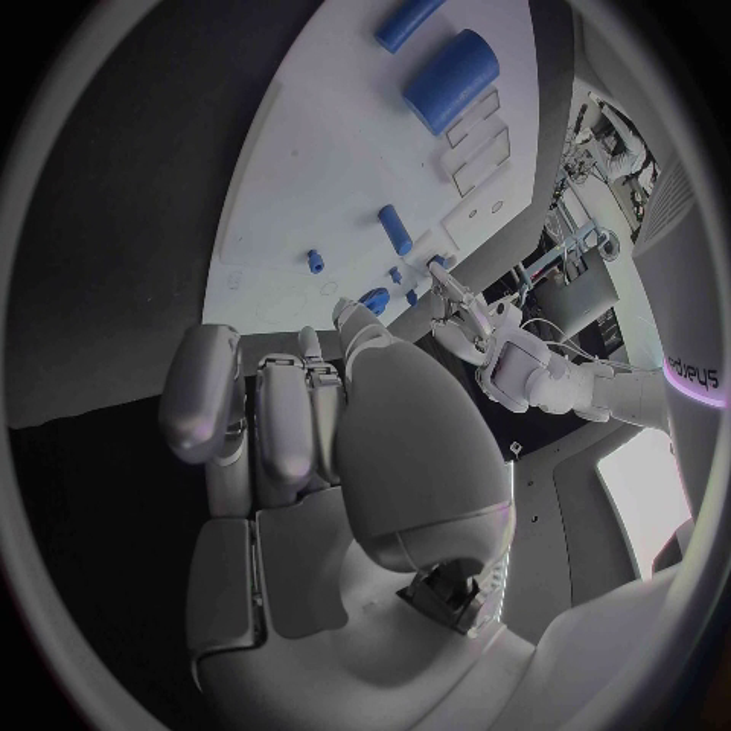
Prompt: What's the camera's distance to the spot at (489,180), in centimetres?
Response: 17.8

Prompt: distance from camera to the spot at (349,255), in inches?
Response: 7.7

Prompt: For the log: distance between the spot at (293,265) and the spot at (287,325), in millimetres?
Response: 114

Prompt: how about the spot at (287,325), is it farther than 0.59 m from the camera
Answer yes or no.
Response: no

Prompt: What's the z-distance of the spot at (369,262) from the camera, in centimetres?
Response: 24.2

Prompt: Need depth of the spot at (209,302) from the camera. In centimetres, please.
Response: 16.4

